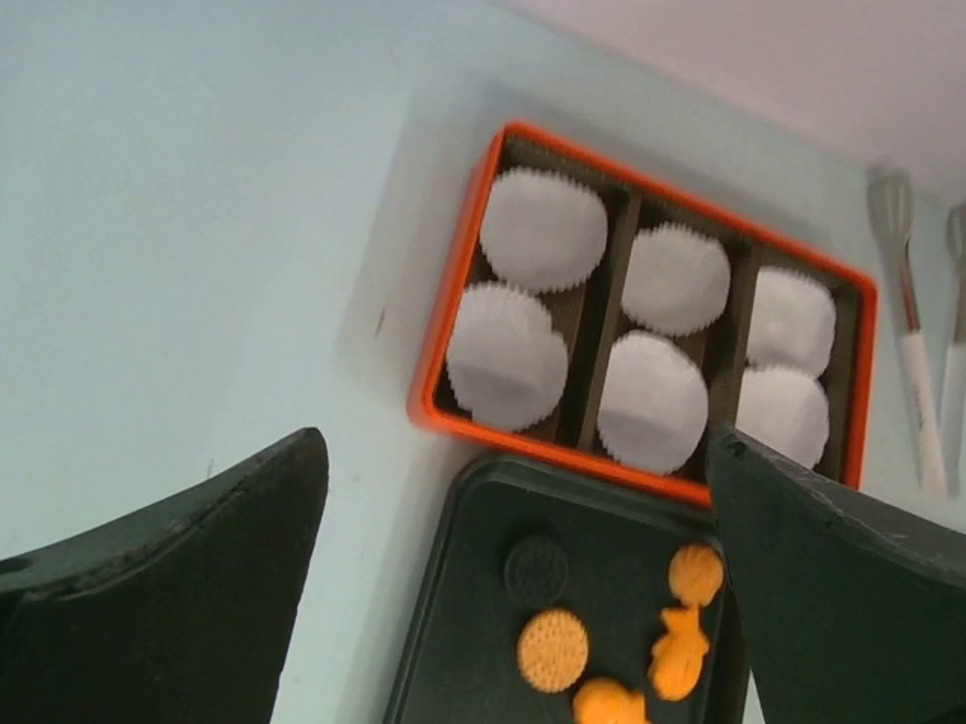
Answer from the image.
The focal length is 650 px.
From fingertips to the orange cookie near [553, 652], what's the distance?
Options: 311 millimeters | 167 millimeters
311 millimeters
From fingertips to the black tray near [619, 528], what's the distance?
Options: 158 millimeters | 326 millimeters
326 millimeters
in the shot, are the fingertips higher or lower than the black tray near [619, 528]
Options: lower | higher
higher
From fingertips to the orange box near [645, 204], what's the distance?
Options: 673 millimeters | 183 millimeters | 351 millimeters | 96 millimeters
351 millimeters
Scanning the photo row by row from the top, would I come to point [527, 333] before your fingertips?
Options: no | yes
yes
